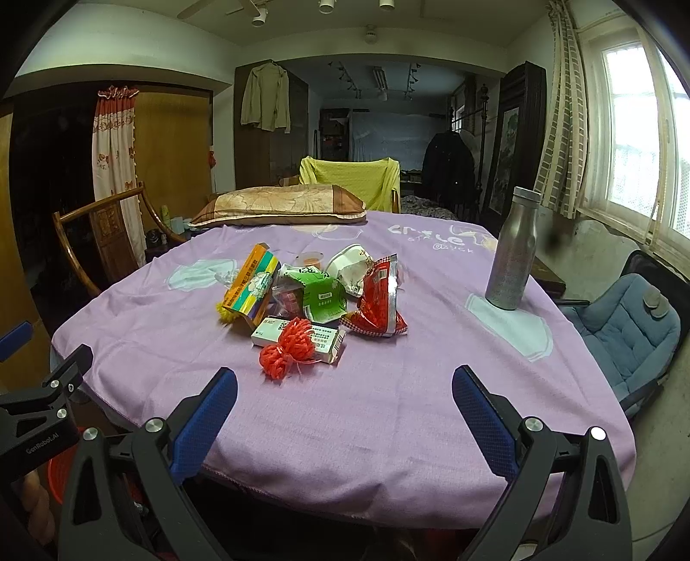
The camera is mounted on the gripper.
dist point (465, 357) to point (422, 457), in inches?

around 6.2 inches

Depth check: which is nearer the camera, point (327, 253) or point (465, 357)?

point (465, 357)

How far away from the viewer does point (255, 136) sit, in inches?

around 84.0 inches

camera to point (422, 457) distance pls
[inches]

around 7.3 inches

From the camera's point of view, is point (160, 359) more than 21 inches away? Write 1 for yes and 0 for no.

0

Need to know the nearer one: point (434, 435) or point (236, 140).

point (434, 435)

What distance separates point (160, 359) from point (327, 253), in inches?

around 16.1 inches

